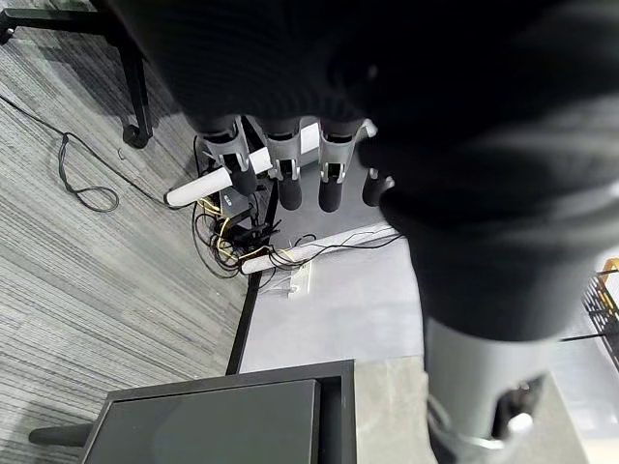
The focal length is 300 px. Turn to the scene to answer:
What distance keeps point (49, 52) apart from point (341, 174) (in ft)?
2.96

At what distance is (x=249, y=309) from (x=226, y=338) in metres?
0.12

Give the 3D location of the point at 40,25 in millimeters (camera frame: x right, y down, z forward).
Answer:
(-564, -462, 608)

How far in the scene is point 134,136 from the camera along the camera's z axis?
2.621 feet

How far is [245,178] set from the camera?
15.4 cm

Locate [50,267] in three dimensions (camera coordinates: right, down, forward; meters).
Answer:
(-0.506, 0.034, 0.581)

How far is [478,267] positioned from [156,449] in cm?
40.6

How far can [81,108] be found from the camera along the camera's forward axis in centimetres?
71.1

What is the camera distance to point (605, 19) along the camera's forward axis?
3.5 centimetres

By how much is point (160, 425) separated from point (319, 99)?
16.40 inches

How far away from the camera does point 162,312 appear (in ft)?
2.56

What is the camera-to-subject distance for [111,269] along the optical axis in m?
0.69

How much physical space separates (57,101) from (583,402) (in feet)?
4.05

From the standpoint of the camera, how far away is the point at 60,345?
0.56 m

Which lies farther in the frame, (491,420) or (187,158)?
(187,158)

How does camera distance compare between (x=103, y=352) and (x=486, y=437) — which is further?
(x=103, y=352)

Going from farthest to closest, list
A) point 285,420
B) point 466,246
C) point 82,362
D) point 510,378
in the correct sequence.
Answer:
point 82,362 → point 285,420 → point 510,378 → point 466,246

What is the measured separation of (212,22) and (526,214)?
64 mm

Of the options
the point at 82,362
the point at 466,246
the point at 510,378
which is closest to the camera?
the point at 466,246

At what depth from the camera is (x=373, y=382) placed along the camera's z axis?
0.942ft

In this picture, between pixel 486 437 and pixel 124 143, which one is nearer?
pixel 486 437

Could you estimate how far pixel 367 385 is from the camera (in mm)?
289

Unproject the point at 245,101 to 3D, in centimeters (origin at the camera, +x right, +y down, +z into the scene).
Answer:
(-1.5, -3.3, 6.7)
